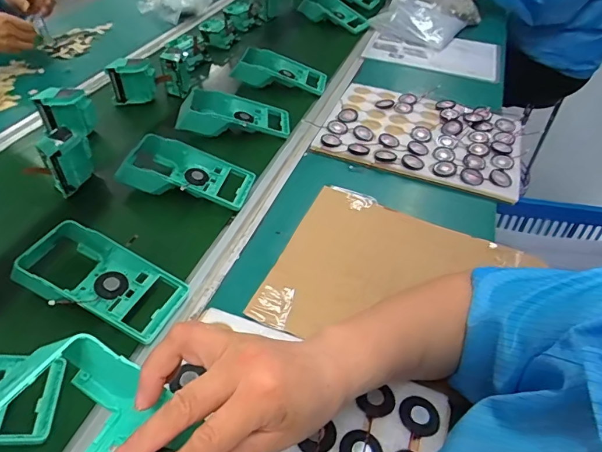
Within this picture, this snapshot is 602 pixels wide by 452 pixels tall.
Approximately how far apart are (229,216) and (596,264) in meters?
0.908

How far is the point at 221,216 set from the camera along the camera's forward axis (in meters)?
0.622

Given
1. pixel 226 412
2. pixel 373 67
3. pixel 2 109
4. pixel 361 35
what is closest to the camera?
pixel 226 412

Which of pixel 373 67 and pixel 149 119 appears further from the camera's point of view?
pixel 373 67

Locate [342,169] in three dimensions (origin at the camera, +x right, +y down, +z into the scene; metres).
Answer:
(0.066, -0.092, 0.699)

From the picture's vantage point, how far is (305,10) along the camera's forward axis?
1.243 metres

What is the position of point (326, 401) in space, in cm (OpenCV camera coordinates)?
(1.6, 10.5, 26.0)

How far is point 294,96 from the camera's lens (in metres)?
0.906

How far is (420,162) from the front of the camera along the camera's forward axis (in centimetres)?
70.3

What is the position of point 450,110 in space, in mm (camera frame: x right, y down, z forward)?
(284, -219, 822)

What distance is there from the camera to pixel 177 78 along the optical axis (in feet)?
2.808

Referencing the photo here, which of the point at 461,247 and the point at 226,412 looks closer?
the point at 226,412

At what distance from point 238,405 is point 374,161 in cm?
53.7

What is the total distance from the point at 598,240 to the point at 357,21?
2.737ft

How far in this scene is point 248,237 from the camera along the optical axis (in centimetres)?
57.7

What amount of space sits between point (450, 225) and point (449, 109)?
25.0 centimetres

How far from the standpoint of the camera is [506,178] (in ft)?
2.239

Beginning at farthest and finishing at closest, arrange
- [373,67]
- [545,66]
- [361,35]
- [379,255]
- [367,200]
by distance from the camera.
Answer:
[545,66] → [361,35] → [373,67] → [367,200] → [379,255]

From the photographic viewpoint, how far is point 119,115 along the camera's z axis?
830 mm

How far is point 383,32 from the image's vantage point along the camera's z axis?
1146 millimetres

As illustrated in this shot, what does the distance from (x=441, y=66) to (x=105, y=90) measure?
0.725 m

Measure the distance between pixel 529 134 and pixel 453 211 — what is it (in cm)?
139.9

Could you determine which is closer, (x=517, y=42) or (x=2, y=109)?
(x=2, y=109)
